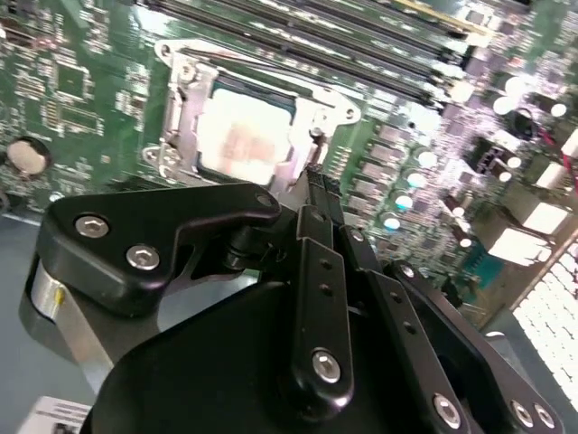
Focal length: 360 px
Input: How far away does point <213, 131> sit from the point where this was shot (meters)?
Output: 0.181
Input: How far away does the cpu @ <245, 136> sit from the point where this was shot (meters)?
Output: 0.181
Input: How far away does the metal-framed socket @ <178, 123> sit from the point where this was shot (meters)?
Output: 0.181
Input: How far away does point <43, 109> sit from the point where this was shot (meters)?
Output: 0.188
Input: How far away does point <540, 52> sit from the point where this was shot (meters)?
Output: 0.162
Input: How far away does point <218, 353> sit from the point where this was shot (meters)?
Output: 0.064
